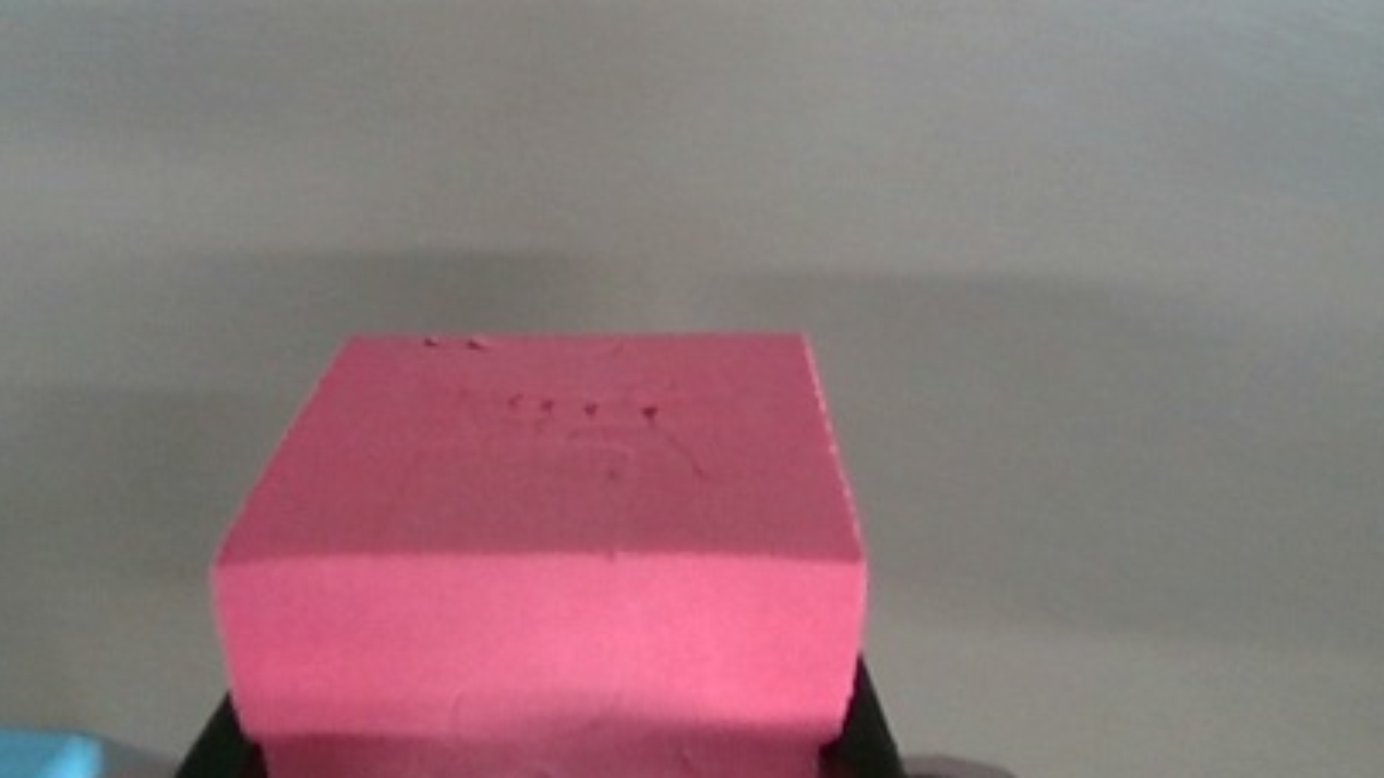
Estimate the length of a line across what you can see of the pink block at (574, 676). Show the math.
Real span ≈ 5.9 cm
Edge pixels: (231, 676), (851, 676)
Span in pixels = 851 - 231 = 620 px
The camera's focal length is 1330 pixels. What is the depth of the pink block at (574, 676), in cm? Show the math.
Distance from the camera = focal length × real span / span in pixels = 1330 × 5.9 / 620 = 12.7 cm
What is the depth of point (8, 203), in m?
0.27
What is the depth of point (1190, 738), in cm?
26.9
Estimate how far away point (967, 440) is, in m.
0.26
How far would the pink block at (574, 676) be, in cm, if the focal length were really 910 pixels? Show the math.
Distance from the camera = focal length × real span / span in pixels = 910 × 5.9 / 620 = 8.7 cm
